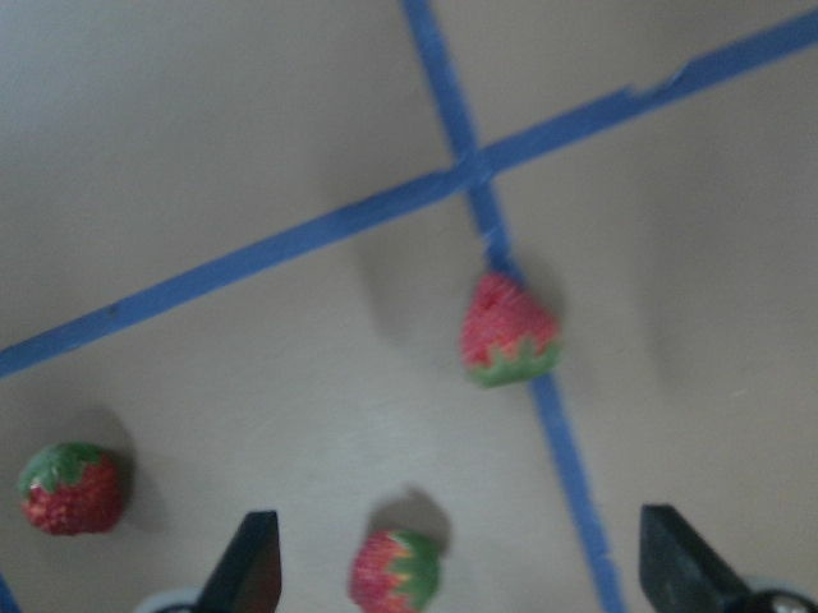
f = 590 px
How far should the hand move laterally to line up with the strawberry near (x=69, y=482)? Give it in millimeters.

left: 134 millimeters

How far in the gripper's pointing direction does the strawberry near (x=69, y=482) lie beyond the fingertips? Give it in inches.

1.9 inches

